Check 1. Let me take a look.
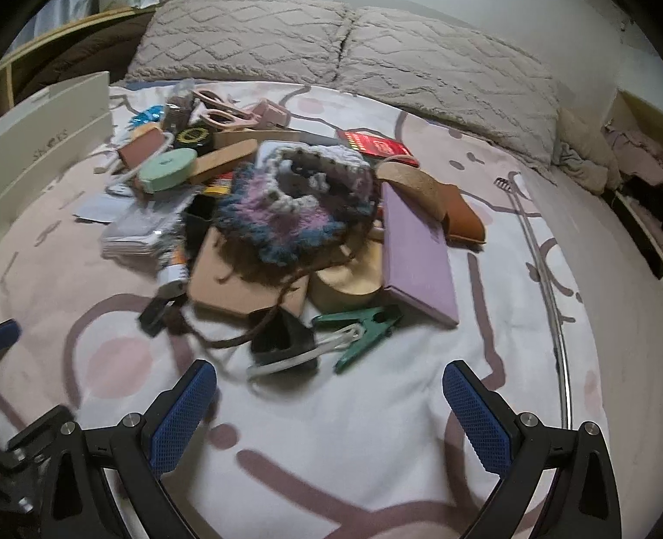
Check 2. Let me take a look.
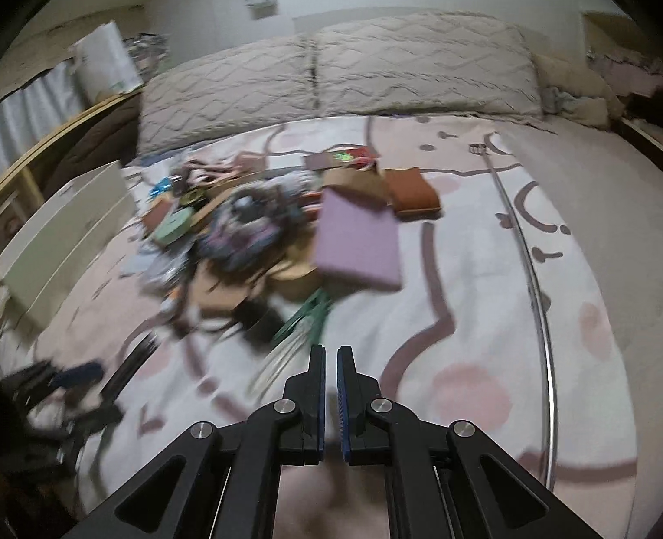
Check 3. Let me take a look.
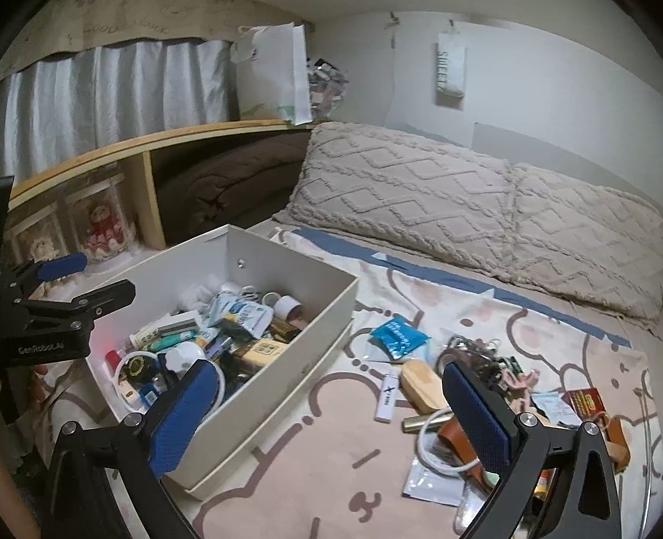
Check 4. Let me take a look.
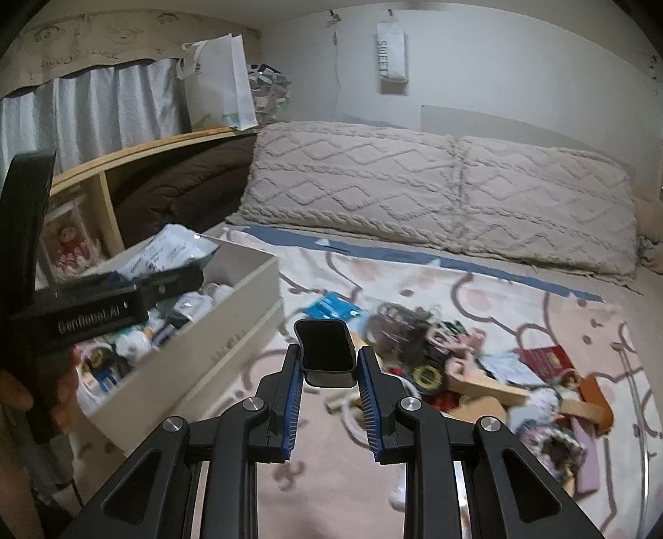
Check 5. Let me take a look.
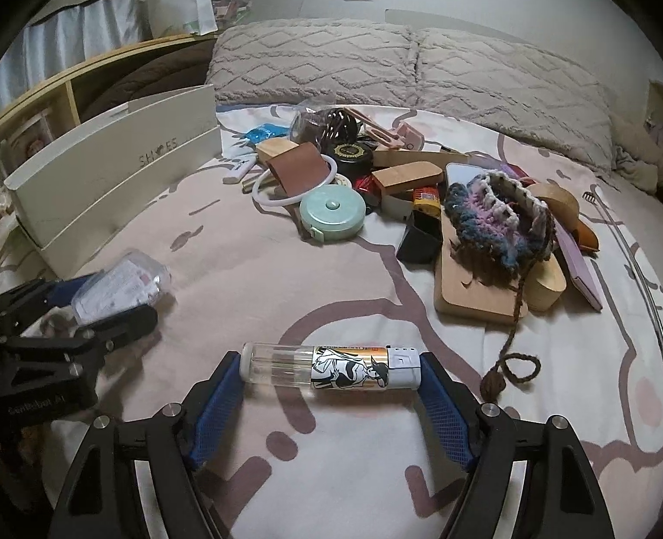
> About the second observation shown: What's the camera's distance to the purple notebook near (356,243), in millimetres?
Approximately 197 mm.
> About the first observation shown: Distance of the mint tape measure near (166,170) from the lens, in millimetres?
Approximately 159 mm.
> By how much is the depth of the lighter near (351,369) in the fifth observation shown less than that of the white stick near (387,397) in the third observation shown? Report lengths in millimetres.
195 mm.
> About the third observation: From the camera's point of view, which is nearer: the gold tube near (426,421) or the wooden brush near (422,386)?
The gold tube.
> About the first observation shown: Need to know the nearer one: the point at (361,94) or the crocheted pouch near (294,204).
The crocheted pouch near (294,204).
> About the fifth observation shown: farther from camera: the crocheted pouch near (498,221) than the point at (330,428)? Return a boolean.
True
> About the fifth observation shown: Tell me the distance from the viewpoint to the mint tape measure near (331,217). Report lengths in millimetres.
Approximately 192 mm.
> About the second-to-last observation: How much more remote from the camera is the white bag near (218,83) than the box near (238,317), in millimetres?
Approximately 399 mm.
